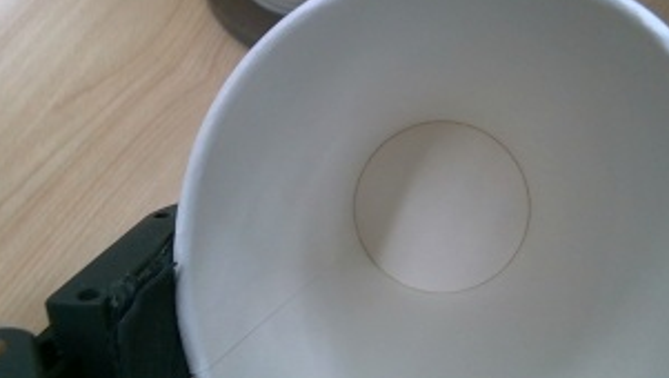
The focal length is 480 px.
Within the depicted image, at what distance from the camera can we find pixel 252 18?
0.788 feet

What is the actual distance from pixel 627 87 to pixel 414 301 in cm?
7.3

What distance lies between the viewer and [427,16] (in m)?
0.082

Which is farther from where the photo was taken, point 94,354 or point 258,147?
point 258,147

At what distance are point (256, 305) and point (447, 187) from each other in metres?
0.062

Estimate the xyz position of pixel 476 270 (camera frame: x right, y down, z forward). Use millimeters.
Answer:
(40, 23, 130)

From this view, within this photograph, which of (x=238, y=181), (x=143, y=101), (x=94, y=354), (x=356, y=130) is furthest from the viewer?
(x=143, y=101)

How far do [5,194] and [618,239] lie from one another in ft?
0.766

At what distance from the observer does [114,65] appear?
9.47 inches

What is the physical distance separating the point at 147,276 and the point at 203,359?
1.7cm

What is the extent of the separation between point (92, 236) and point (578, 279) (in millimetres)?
192

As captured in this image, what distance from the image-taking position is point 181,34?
248 millimetres

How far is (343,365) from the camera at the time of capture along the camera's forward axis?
0.320 feet

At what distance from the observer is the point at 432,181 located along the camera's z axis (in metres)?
0.128

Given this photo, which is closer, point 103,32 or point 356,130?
point 356,130

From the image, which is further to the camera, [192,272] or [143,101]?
[143,101]

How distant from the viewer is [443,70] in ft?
0.316

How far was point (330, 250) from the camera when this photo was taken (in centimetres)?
11.9

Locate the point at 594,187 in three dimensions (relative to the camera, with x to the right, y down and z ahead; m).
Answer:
(0.052, 0.000, 0.092)

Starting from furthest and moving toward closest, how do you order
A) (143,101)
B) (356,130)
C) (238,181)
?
(143,101) → (356,130) → (238,181)

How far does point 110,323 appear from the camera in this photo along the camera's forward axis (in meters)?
0.063

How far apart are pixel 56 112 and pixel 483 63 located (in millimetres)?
208

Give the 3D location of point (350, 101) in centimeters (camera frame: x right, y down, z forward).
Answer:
(0.3, -1.8, 9.9)
